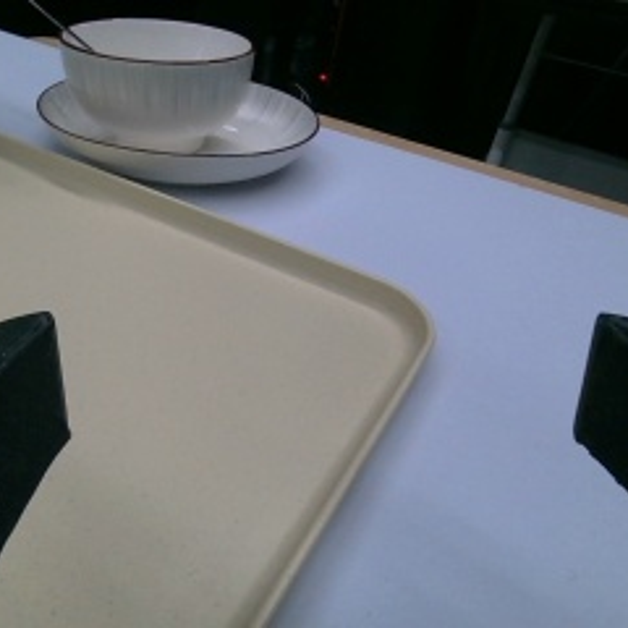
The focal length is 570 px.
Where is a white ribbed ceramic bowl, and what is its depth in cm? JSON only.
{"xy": [160, 82], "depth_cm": 30.0}
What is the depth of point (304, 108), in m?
0.389
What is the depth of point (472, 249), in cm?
31.6
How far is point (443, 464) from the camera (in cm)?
18.9
